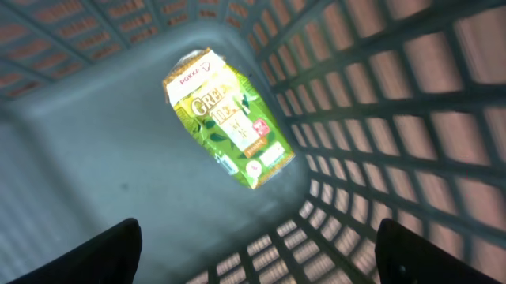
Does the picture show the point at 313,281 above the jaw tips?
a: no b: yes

a

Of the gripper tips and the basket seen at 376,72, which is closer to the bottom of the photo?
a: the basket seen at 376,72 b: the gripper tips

b

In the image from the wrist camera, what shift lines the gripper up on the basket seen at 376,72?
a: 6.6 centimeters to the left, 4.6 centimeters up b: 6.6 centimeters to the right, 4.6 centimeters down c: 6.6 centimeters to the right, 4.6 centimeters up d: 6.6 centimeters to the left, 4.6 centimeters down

c

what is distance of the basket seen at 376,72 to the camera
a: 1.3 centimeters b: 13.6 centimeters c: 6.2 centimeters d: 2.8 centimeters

b

